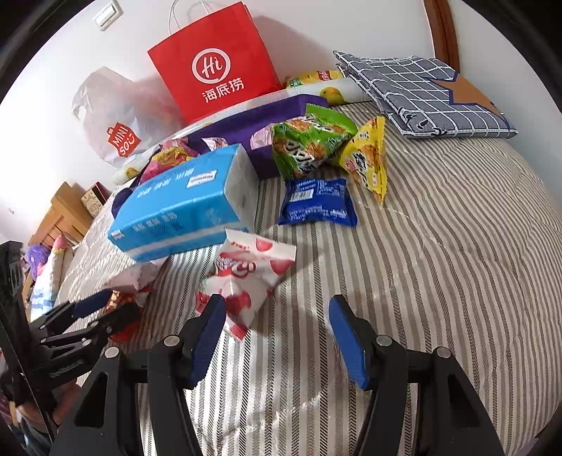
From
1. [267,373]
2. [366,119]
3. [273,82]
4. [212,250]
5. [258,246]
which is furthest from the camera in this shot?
[273,82]

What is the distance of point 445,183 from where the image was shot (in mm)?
157

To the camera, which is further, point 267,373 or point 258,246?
point 258,246

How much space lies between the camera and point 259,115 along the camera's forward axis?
1.147 ft

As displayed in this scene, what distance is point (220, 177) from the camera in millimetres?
155

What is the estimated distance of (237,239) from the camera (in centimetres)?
16.1

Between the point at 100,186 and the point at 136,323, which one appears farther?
the point at 100,186

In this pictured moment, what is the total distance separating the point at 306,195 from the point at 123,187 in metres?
0.529

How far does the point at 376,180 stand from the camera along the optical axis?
159mm

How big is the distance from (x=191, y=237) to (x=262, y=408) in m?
0.149

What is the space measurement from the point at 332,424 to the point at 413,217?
15.6 cm

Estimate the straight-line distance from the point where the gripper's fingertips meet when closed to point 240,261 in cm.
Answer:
3.8

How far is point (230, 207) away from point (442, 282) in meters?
0.158

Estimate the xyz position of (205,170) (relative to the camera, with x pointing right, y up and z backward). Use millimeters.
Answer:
(-60, 62, -167)

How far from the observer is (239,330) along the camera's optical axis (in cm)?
11.9

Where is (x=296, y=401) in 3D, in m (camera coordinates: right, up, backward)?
(0.011, -0.090, -0.098)

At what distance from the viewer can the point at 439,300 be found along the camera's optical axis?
4.10 inches

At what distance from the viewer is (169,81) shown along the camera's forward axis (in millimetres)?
326

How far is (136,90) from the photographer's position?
1.095 feet

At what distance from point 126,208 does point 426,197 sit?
0.967 ft

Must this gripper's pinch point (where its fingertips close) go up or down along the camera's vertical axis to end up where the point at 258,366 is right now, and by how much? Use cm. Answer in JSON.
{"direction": "down", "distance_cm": 3.9}

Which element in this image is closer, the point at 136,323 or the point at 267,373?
the point at 267,373

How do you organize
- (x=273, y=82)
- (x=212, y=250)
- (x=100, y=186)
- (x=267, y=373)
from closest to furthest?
1. (x=267, y=373)
2. (x=212, y=250)
3. (x=273, y=82)
4. (x=100, y=186)

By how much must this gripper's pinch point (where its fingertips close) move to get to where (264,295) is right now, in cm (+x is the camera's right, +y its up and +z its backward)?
(-1.0, 0.4, -0.7)

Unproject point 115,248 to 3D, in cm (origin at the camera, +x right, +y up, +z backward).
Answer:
(-25.4, -0.8, -27.0)

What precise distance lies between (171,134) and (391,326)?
555mm

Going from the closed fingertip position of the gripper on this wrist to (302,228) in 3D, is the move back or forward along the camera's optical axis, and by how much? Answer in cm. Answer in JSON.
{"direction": "forward", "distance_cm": 4.6}
